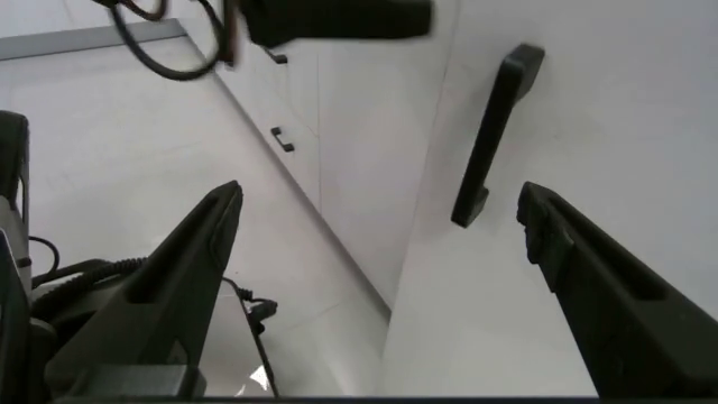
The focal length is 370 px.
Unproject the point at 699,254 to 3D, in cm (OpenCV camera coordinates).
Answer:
(20.6, 3.1, 21.4)

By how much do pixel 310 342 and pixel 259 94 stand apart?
65.8 centimetres

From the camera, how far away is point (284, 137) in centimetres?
93.3

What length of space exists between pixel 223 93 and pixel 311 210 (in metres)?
0.721

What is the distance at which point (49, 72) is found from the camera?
1.572 meters

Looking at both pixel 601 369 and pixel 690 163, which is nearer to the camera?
pixel 601 369

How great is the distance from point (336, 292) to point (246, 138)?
66.0 centimetres

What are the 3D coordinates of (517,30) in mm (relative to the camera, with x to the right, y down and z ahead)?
(120, -126, 265)

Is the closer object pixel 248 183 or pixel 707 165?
pixel 707 165

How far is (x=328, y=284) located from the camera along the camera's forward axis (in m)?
0.858

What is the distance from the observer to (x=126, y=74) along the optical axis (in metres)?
1.541

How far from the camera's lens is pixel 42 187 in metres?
1.100

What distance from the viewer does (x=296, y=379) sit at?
71.7 cm

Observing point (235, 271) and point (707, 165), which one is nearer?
point (707, 165)

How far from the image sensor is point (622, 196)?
0.244 m

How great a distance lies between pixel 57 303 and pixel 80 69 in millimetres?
1479

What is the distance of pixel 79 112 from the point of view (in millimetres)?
1361
